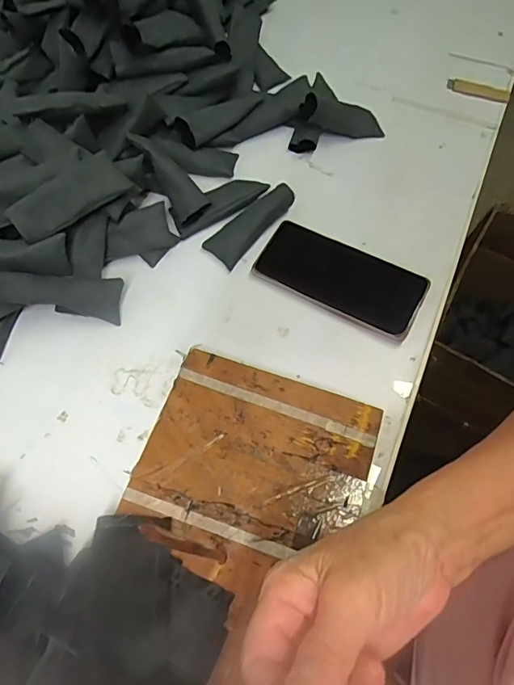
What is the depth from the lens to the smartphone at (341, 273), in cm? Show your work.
Edges: (265, 246), (417, 311)
True span across the view ≈ 16.1 cm
Span in pixels = √((417 − 265)² + (311 − 246)²) = 165 px
Focal length ≈ 480 px
Distance from the camera = focal length × true span ÷ span in pixels = 480 × 16.1 ÷ 165 = 46.8 cm
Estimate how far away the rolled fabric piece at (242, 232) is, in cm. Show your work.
Edges: (287, 185), (217, 259)
True span across the view ≈ 10.4 cm
Span in pixels = √((287 − 217)² + (259 − 185)²) = 102 px
Distance from the camera = focal length × true span ÷ span in pixels = 480 × 10.4 ÷ 102 = 48.9 cm
